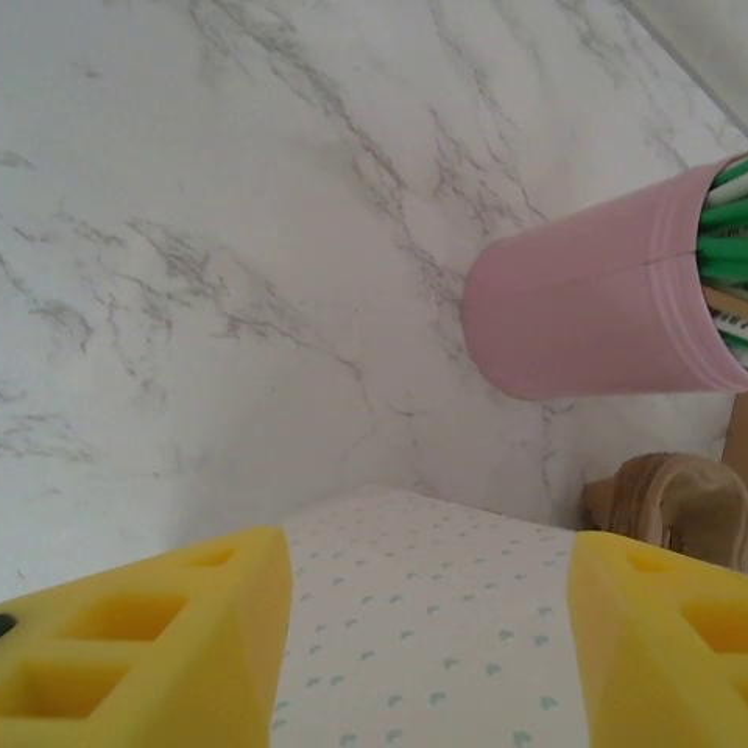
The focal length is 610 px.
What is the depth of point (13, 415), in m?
0.24
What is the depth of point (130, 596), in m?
0.07
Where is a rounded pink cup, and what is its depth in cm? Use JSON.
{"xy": [585, 304], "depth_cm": 28.2}
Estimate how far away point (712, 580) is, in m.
0.07
